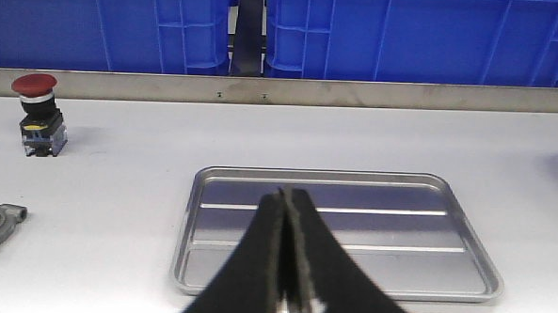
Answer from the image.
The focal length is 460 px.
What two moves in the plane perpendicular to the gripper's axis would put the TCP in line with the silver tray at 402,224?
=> 102 mm to the right, then 166 mm down.
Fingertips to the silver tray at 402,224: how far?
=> About 306 mm.
